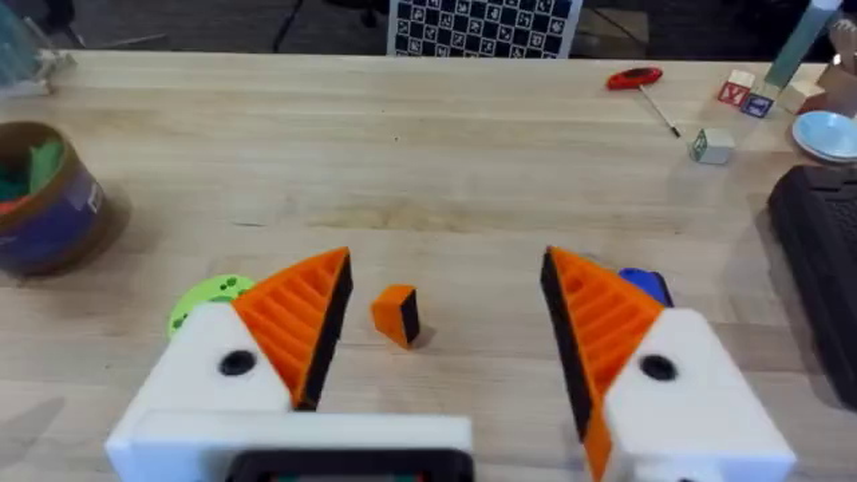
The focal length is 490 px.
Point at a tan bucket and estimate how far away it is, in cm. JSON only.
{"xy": [40, 194], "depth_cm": 44.4}
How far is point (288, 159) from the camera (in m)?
0.597
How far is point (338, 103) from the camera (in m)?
0.658
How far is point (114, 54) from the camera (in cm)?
74.0
